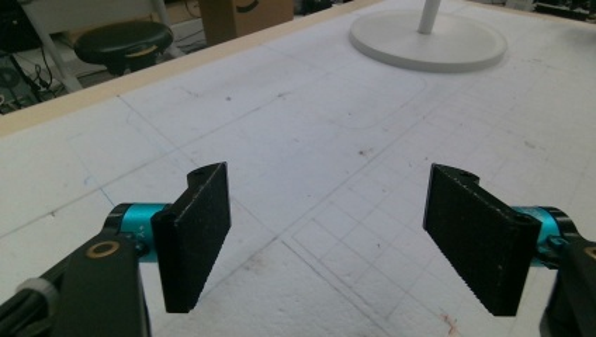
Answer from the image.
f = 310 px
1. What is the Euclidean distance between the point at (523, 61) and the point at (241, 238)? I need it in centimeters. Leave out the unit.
41.7
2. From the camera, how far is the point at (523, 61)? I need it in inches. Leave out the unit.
15.2
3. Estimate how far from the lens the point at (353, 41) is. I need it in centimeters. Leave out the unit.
41.7
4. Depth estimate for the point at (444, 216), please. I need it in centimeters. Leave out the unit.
9.7
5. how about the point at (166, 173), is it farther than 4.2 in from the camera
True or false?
true
